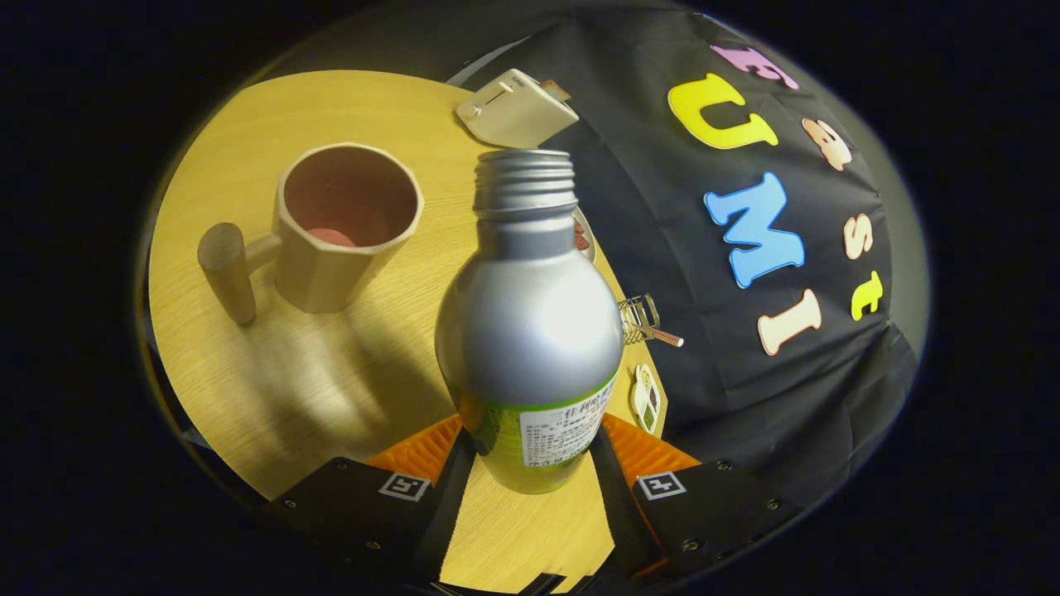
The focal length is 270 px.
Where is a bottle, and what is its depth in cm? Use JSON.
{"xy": [527, 332], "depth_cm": 7.0}
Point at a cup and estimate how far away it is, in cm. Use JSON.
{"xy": [348, 209], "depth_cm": 16.2}
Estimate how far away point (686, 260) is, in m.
0.732
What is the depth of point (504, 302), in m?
0.071
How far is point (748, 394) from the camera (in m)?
0.715
